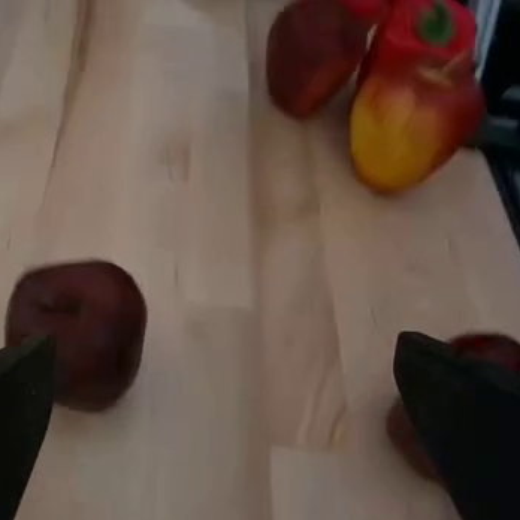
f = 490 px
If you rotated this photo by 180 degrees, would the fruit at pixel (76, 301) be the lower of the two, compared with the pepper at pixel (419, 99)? no
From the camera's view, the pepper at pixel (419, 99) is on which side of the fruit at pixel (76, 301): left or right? right
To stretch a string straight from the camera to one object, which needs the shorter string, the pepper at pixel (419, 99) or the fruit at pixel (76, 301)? the fruit
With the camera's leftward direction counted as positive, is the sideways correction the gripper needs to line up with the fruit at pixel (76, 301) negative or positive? positive
